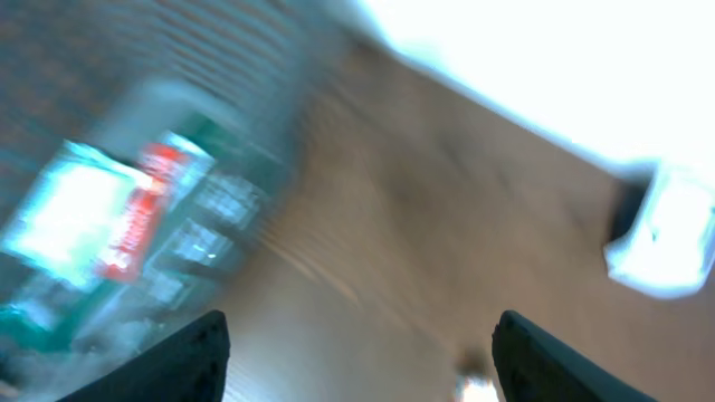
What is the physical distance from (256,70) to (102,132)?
0.642 feet

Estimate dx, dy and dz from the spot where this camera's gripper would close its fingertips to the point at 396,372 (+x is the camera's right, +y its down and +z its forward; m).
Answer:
(0.044, 0.168, 0.331)

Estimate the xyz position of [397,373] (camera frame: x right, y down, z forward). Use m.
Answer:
(0.044, 0.203, 0.426)

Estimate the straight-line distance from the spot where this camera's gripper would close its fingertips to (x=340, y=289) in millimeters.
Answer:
364

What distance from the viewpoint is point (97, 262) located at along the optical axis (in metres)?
0.386

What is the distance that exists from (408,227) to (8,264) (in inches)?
17.84

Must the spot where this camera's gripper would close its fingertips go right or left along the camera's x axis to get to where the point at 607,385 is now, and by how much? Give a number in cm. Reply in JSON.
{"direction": "right", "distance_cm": 4.1}

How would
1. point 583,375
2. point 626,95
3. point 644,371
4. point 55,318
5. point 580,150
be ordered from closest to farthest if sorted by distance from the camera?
point 583,375 < point 55,318 < point 626,95 < point 644,371 < point 580,150

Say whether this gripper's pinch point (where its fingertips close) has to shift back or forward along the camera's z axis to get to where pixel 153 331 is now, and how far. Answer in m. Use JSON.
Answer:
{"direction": "forward", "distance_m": 0.279}

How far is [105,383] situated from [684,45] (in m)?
0.498

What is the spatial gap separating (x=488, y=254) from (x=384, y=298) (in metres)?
0.153

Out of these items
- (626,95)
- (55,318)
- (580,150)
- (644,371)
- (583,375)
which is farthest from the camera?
(580,150)

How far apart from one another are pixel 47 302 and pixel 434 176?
47.3 centimetres

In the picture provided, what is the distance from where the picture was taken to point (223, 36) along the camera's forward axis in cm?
42.1

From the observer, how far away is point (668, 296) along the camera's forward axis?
0.488 meters

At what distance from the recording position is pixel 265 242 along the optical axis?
0.461 meters

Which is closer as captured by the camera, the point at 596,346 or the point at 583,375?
the point at 583,375

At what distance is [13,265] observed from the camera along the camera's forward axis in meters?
0.384

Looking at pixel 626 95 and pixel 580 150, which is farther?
pixel 580 150

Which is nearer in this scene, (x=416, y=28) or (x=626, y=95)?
(x=626, y=95)

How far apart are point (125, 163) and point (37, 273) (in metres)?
0.146

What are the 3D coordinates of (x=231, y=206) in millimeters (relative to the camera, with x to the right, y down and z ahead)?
(-150, 5, 425)

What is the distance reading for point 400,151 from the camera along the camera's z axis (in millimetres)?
522

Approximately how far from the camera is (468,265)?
477 millimetres

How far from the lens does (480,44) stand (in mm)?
470

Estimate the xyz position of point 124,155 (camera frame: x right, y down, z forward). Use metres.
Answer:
(-0.286, -0.056, 0.438)

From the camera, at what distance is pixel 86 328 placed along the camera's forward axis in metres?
0.367
